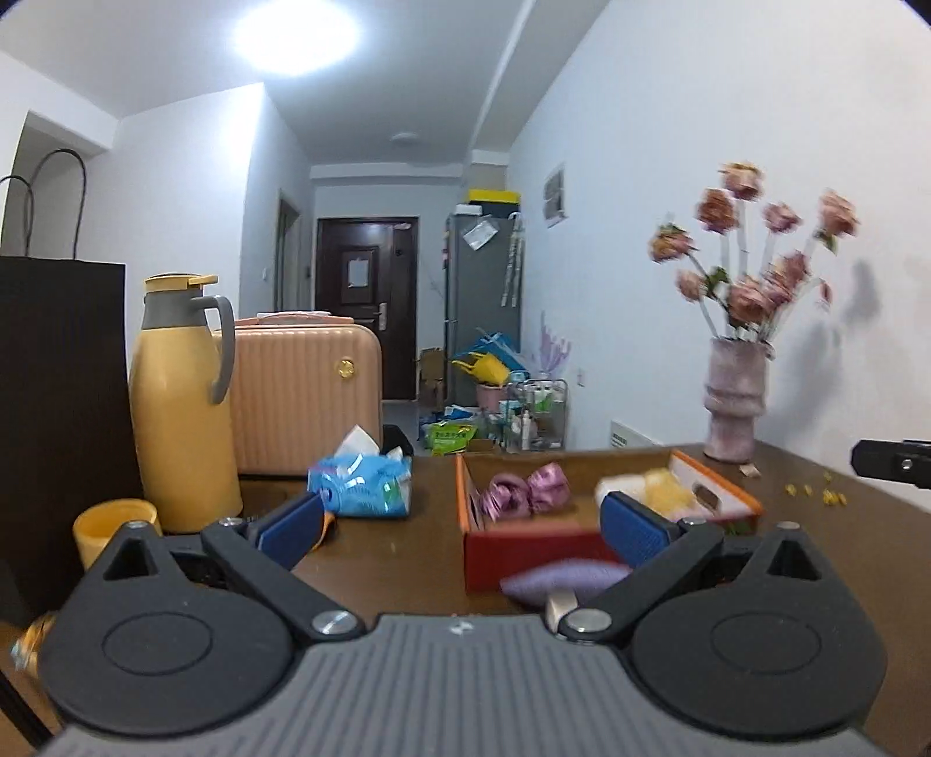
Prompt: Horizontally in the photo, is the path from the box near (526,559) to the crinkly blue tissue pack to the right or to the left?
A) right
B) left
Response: B

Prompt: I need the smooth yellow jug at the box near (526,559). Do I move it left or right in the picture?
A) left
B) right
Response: B

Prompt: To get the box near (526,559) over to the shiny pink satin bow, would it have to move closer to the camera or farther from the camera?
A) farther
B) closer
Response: A

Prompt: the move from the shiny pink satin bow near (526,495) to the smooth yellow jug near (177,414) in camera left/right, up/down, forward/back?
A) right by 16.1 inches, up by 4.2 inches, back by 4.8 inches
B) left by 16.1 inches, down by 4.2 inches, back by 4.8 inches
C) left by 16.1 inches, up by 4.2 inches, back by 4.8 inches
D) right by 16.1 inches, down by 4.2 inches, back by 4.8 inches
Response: C

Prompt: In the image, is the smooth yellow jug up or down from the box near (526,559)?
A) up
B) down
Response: A

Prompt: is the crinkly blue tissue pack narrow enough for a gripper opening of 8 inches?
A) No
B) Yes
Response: B

